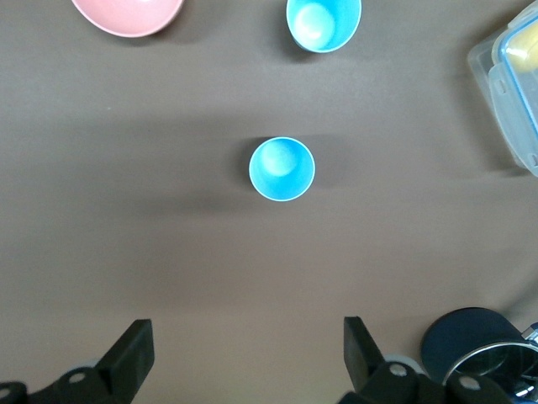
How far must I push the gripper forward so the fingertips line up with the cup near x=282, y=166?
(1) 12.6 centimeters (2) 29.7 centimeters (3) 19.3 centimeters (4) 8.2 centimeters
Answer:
(2) 29.7 centimeters
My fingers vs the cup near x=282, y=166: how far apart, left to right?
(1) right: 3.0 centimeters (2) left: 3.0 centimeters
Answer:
(1) right: 3.0 centimeters
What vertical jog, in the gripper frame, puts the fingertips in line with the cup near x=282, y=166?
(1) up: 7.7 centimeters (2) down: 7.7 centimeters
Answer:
(1) up: 7.7 centimeters
